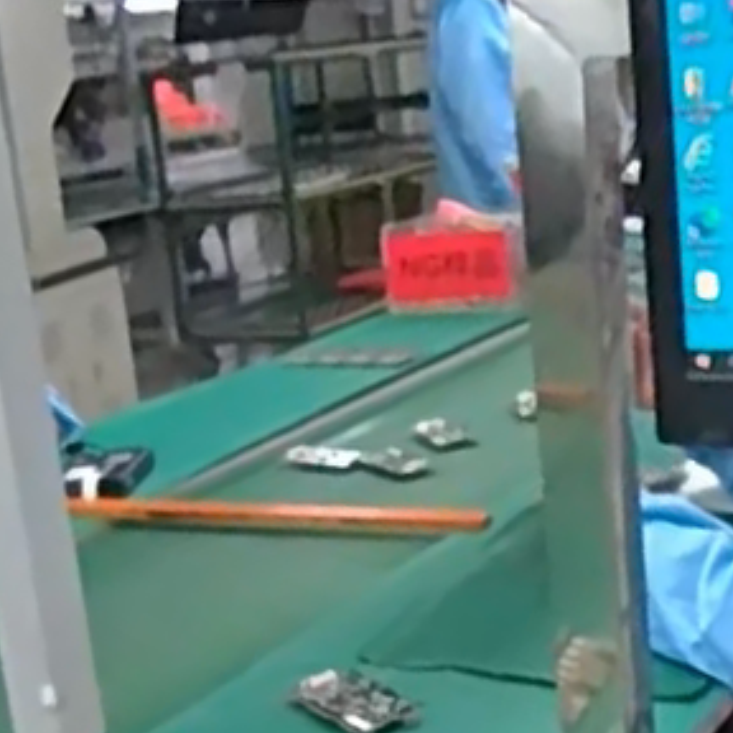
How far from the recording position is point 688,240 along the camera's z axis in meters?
0.651

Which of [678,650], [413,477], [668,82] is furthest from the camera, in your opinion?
[413,477]

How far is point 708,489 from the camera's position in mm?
1431

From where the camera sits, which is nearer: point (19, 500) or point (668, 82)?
point (668, 82)

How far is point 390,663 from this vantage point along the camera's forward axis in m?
1.126

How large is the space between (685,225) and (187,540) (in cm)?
98.8

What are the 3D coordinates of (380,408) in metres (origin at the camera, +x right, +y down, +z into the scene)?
(0.017, 0.054, 1.924)

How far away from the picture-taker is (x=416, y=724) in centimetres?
100.1

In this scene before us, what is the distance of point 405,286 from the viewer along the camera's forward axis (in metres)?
2.646

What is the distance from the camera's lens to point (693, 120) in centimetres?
63.9

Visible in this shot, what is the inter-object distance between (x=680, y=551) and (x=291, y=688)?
298mm

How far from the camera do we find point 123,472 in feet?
5.638

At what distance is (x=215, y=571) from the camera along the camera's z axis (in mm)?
1524

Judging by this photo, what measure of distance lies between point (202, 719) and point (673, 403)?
19.52 inches

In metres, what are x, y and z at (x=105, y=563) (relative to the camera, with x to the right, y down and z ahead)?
(-0.274, 0.207, 1.570)

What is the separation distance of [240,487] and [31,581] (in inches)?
30.10

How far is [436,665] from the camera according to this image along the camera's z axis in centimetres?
110.7

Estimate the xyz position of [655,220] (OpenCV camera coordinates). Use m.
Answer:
(0.123, -0.062, 0.659)

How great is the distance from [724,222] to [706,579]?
0.475 metres

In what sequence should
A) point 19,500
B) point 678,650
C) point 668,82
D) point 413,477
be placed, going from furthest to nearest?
1. point 413,477
2. point 678,650
3. point 19,500
4. point 668,82

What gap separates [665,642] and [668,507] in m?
0.145

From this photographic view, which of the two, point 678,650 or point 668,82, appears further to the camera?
point 678,650
